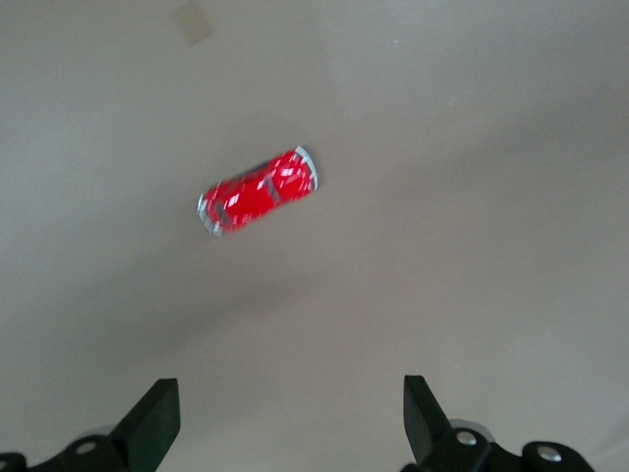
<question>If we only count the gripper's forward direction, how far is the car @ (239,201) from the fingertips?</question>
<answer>Something like 7.8 in.</answer>
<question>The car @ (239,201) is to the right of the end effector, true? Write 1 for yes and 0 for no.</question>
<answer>0</answer>
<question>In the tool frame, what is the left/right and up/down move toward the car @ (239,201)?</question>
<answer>Move 2.5 in left and 3.2 in up.</answer>
